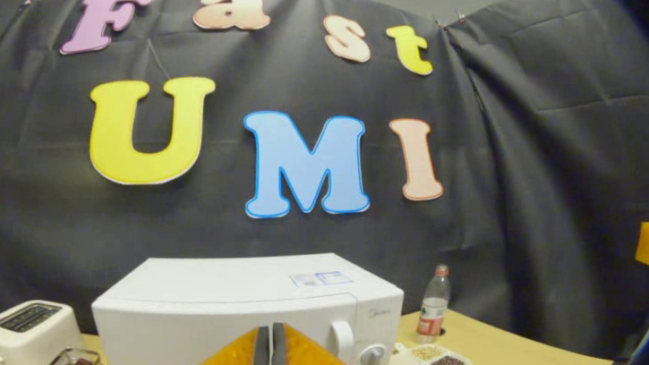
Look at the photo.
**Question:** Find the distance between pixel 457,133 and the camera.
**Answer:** 112.8 centimetres

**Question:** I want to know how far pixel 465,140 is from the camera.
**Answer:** 112.8 centimetres

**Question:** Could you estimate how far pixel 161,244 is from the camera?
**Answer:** 62.3 centimetres

